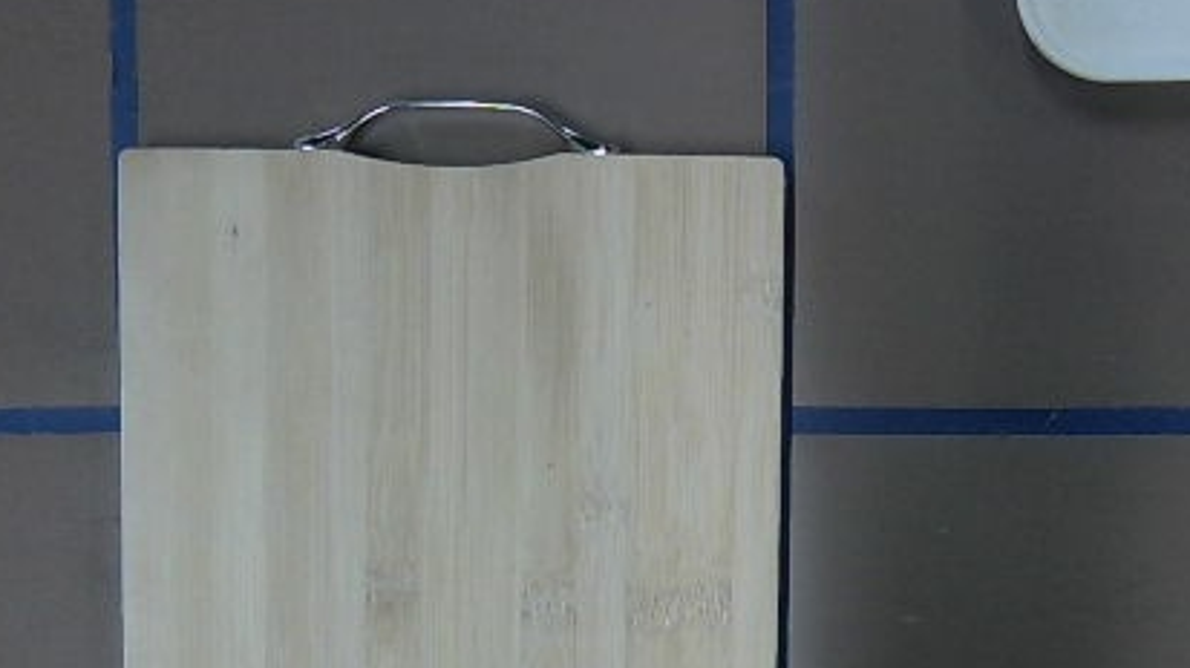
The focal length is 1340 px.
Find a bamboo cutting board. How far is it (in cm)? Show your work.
Location: (448, 462)
Edge pixels: (124, 597), (775, 607)
Span in the image = √((775 - 124)² + (607 - 597)²) = 651 px
Real span ≈ 24.2 cm
Depth = focal length · real span / span in the image = 1340 · 24.2 / 651 = 49.8 cm
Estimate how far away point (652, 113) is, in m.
0.486
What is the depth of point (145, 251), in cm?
48.9
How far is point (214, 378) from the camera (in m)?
0.490
